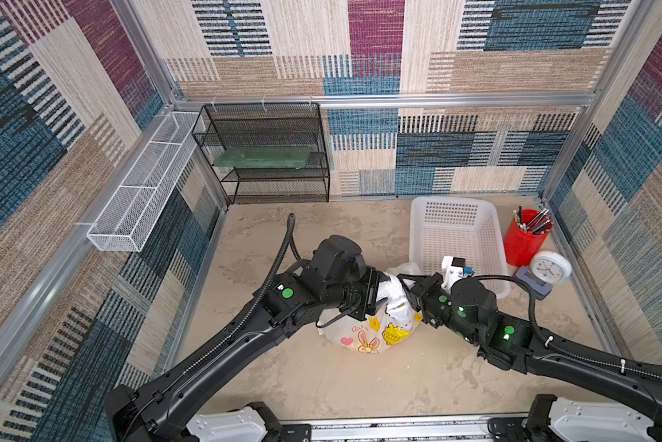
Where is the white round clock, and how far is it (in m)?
(553, 268), 0.962 m
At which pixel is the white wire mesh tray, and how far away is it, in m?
(119, 228), 0.705 m
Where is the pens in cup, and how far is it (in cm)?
(541, 223), 97.0 cm
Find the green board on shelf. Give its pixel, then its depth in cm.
(246, 157), 98.9 cm
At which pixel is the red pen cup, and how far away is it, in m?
(523, 248), 0.987 m
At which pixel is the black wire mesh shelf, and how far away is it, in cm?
(263, 150), 108.2 cm
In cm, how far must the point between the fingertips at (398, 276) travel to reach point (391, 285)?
5.5
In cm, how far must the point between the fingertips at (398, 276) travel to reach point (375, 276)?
11.7
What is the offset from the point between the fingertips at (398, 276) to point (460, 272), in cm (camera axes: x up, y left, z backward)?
1.3, -12.7, 3.5
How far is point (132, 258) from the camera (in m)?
0.802
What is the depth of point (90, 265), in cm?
68.4
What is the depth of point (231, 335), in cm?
43.9
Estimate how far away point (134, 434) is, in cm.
37.6
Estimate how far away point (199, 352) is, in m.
0.437
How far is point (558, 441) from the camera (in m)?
0.646
